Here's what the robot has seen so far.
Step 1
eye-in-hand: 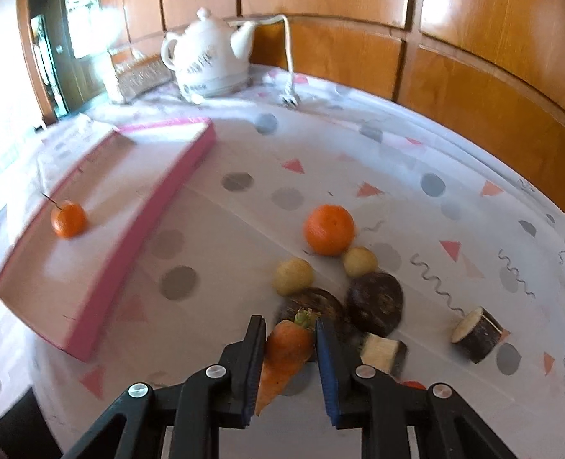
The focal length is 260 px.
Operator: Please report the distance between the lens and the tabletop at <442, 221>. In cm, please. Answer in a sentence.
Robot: In camera coordinates, the tabletop at <442, 221> has a depth of 23.0 cm.
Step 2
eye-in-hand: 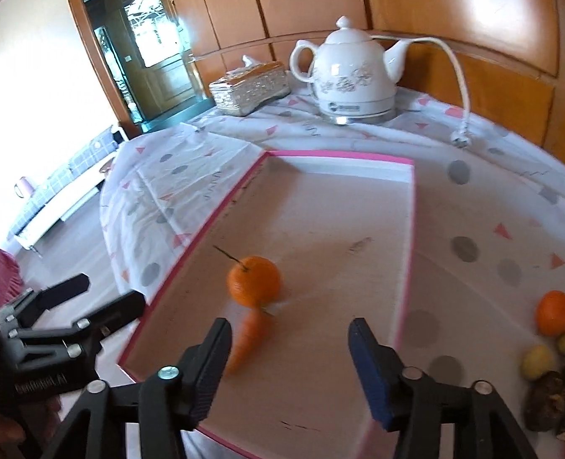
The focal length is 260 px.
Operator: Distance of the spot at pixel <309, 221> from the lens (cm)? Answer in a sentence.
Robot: The depth of the spot at pixel <309, 221> is 25.8 cm.
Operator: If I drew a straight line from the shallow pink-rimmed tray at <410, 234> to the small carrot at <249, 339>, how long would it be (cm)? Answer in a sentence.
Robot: The small carrot at <249, 339> lies at a distance from the shallow pink-rimmed tray at <410, 234> of about 14.6 cm.
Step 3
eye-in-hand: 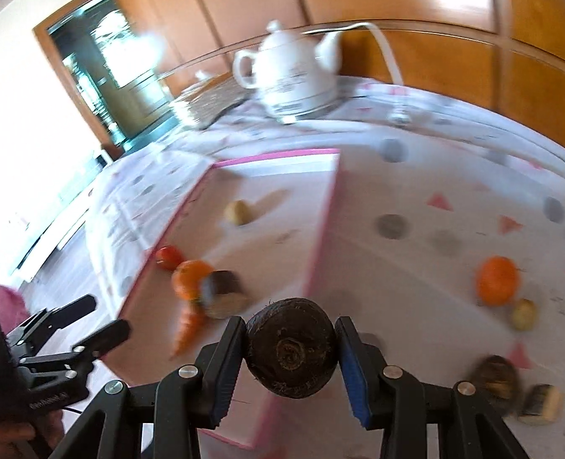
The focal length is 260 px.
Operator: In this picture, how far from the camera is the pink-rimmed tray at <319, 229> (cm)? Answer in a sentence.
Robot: The depth of the pink-rimmed tray at <319, 229> is 20.7 cm.
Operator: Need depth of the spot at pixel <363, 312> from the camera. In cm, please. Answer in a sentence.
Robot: The depth at the spot at pixel <363, 312> is 18.2 cm.
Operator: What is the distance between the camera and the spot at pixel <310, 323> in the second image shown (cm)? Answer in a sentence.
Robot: The z-distance from the camera to the spot at pixel <310, 323> in the second image shown is 18.2 cm.
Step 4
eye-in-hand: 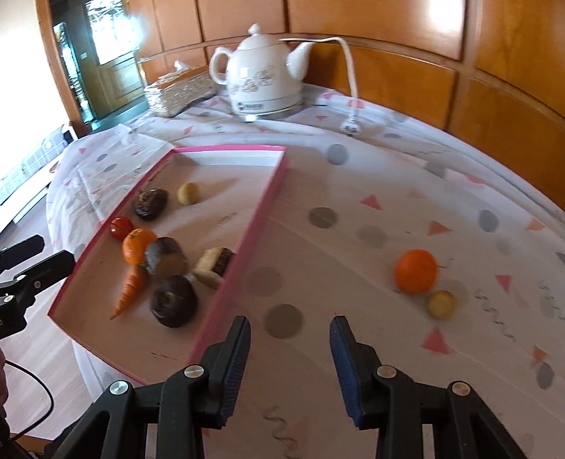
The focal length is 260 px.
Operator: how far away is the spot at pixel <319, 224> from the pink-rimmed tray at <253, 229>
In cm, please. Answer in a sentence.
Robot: The segment joining the pink-rimmed tray at <253, 229> and the spot at pixel <319, 224> has a length of 7.0 cm.
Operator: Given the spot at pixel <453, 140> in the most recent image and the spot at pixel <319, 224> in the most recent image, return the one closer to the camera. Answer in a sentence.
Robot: Of the spot at pixel <319, 224> in the most recent image and the spot at pixel <453, 140> in the most recent image, the one nearer the lens is the spot at pixel <319, 224> in the most recent image.
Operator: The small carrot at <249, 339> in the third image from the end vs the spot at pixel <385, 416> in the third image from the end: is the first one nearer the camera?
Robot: No.
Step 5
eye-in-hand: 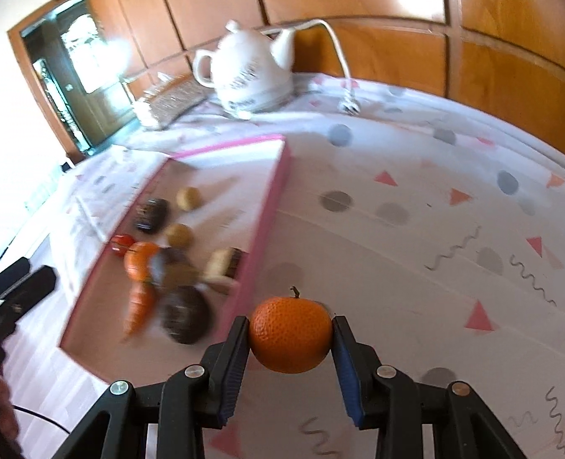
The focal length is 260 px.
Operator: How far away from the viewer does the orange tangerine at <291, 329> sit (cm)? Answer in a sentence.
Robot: Along the camera's viewing axis, the orange tangerine at <291, 329> is 9.9 cm out.
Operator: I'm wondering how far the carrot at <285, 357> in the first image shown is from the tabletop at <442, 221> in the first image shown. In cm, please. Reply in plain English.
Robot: Straight-line distance, the tabletop at <442, 221> in the first image shown to the carrot at <285, 357> in the first image shown: 21.7 cm.
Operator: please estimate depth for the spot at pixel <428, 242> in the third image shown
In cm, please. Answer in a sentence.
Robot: The spot at pixel <428, 242> in the third image shown appears at a camera distance of 20.4 cm.
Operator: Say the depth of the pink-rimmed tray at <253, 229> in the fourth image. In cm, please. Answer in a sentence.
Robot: The depth of the pink-rimmed tray at <253, 229> in the fourth image is 23.9 cm.
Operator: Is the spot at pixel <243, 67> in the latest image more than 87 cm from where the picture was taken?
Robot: No.
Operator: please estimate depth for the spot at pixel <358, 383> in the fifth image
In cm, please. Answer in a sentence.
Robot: The spot at pixel <358, 383> in the fifth image appears at a camera distance of 6.7 cm.
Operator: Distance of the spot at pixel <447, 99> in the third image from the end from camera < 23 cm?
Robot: No.
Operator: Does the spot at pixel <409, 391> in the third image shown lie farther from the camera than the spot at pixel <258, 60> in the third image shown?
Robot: No.
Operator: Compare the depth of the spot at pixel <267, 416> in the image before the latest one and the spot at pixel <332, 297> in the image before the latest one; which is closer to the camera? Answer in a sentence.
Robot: Of the spot at pixel <267, 416> in the image before the latest one and the spot at pixel <332, 297> in the image before the latest one, the lower depth value goes to the spot at pixel <267, 416> in the image before the latest one.
